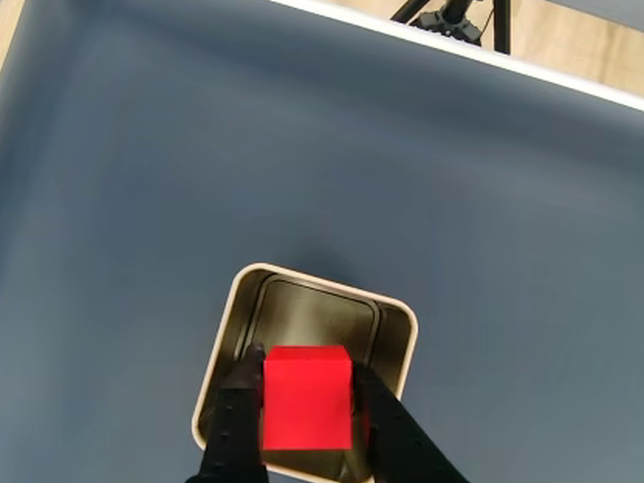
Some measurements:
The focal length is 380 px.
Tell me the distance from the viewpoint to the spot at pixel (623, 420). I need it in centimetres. Close to 19.5cm.
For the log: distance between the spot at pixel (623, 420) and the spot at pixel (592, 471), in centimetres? My estimate is 3.2cm.
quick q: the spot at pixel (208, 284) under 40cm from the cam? Yes.
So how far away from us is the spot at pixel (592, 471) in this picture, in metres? It's 0.192m away.
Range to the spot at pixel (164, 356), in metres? The spot at pixel (164, 356) sits about 0.199m away.
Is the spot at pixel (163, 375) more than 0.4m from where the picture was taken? No.
